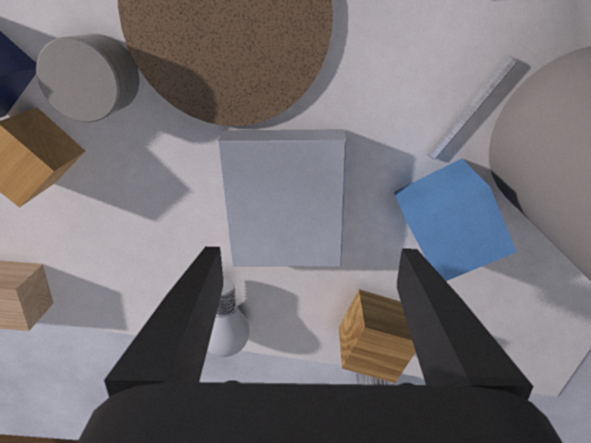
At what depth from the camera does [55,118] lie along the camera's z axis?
216mm

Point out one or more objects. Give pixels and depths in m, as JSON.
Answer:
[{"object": "block", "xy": [455, 220], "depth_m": 0.191}, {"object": "cylinder", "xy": [87, 76], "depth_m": 0.180}, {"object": "bulb", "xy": [228, 325], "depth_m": 0.247}, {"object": "cube", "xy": [33, 155], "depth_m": 0.193}, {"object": "coaster", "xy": [228, 53], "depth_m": 0.194}, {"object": "box", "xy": [283, 196], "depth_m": 0.209}]

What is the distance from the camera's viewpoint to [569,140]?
152mm

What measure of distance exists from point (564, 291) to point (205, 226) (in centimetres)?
22.8

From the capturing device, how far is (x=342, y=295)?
0.866ft

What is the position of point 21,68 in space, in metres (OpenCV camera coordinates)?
(-0.129, -0.072, 0.190)

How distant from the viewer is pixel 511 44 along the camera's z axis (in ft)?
0.625

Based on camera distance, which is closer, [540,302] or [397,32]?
[397,32]

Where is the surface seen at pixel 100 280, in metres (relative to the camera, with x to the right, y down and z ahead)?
(-0.128, 0.038, 0.265)

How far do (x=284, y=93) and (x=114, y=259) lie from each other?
152 millimetres

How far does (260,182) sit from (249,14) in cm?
7.8

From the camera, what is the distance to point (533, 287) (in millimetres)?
255

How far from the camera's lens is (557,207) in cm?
15.5

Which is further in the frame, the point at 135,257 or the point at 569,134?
the point at 135,257

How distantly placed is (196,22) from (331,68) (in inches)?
2.65

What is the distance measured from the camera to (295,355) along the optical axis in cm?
29.1

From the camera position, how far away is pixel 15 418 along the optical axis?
1.113 feet

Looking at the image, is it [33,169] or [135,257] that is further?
[135,257]
